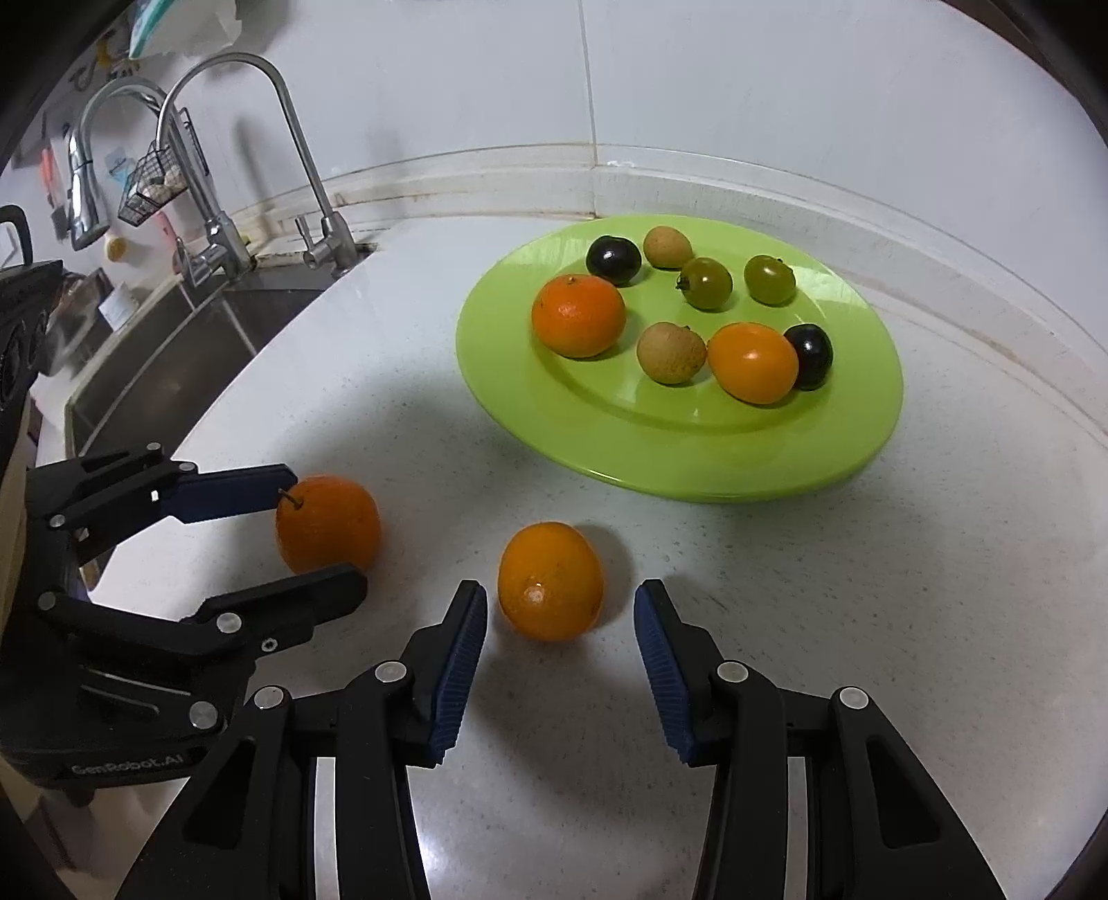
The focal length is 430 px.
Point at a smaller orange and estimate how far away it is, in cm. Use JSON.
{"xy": [551, 581], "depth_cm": 11.0}
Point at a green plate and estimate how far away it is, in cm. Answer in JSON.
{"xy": [693, 477], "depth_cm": 13.4}
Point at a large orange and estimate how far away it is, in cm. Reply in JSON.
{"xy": [329, 523], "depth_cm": 12.3}
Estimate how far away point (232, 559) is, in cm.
15.3
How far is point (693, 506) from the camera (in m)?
0.15
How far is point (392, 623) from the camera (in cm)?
13.3
